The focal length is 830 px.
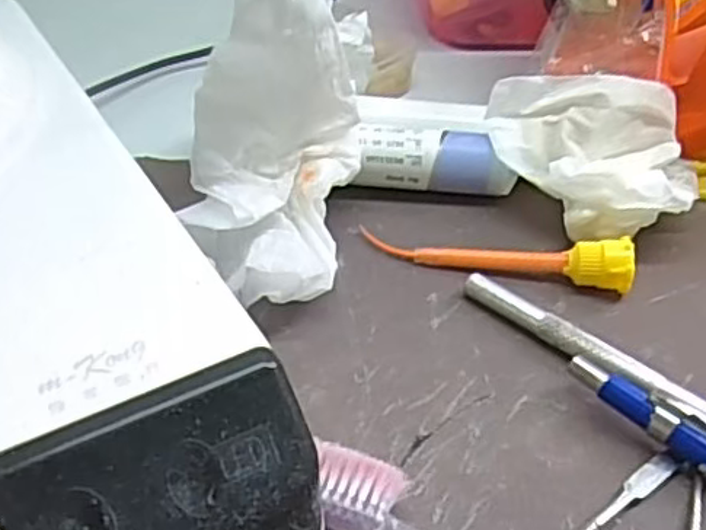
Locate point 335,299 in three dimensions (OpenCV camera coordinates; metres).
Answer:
(-0.006, 0.011, 0.274)

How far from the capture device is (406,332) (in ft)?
0.869

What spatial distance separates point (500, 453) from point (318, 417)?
52mm

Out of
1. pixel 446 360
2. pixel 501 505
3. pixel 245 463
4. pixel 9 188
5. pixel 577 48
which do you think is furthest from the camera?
pixel 577 48

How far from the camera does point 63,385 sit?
156 mm

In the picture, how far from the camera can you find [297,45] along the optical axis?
0.247m

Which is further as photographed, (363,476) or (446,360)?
(446,360)

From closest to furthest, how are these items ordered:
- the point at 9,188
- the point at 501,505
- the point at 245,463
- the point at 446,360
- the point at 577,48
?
1. the point at 245,463
2. the point at 9,188
3. the point at 501,505
4. the point at 446,360
5. the point at 577,48

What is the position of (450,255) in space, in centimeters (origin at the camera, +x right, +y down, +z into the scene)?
(3.3, -0.3, 28.6)

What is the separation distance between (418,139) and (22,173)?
0.148m

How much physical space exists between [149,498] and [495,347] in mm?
140

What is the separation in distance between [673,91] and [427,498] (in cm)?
18.1

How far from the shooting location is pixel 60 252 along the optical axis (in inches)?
7.31

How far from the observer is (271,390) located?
0.163m

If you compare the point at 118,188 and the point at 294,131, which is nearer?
the point at 118,188

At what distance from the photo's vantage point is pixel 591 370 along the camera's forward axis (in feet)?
0.793

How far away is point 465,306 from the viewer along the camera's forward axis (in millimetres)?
275

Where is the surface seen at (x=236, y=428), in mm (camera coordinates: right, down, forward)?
(-23, 32, 159)

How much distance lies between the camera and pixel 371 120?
0.308m

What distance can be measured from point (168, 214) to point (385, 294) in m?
0.097

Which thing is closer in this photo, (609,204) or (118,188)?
(118,188)

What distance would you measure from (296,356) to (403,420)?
0.040 metres

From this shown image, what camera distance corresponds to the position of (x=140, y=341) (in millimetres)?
166
